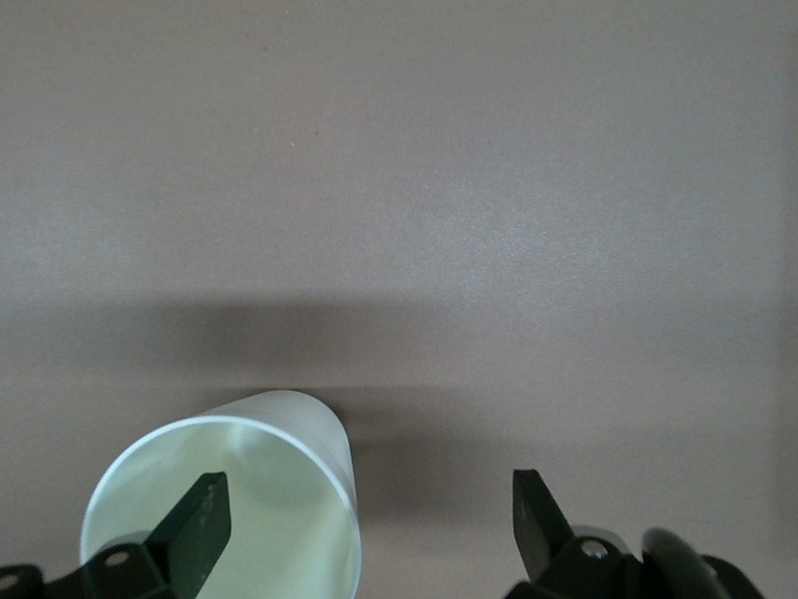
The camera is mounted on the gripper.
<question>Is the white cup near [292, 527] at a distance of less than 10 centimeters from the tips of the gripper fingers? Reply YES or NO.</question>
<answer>YES.</answer>
